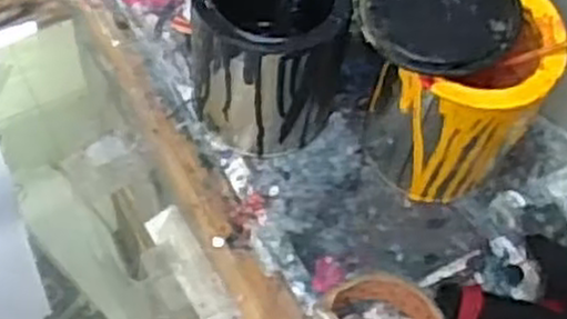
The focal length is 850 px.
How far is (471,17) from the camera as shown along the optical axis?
1.763 feet

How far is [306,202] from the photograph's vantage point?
63.5 cm

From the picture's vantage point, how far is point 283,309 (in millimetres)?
600

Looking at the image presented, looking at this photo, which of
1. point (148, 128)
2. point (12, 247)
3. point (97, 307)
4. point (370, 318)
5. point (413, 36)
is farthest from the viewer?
point (97, 307)

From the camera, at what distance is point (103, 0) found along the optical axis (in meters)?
0.705

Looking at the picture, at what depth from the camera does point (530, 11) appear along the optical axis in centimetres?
55.7

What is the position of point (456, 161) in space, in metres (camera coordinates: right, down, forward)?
(0.116, 0.001, 0.579)

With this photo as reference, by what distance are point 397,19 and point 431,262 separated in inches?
7.32

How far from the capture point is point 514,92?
1.712ft

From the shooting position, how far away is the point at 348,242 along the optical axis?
623 mm

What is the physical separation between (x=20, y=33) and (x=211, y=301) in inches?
11.01

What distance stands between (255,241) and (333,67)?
0.450 ft

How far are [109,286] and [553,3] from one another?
809 mm

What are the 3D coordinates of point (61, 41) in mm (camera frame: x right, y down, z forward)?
(-183, -97, 689)

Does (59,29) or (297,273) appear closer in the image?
(297,273)

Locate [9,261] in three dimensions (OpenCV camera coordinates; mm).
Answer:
(-244, 91, 751)

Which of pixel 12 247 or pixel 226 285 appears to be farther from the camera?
pixel 12 247

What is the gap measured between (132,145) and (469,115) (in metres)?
0.257

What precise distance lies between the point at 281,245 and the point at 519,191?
0.606 feet

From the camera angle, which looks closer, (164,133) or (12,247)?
(164,133)

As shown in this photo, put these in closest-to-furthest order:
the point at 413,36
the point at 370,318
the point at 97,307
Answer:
the point at 413,36
the point at 370,318
the point at 97,307

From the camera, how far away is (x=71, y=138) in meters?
0.652

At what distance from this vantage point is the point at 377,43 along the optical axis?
0.528 m
